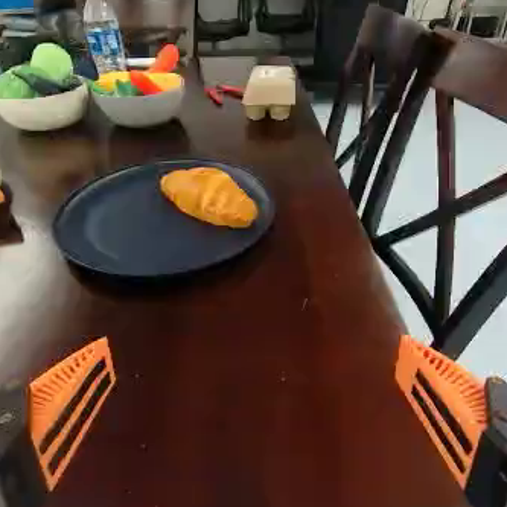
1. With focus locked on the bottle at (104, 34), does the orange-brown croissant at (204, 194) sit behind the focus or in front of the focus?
In front of the focus
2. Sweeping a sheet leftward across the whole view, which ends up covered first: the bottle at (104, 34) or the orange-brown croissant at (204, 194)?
The orange-brown croissant
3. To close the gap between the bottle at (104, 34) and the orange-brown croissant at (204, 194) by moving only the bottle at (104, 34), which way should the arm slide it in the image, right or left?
Right
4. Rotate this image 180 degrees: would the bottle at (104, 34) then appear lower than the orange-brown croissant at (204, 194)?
Yes
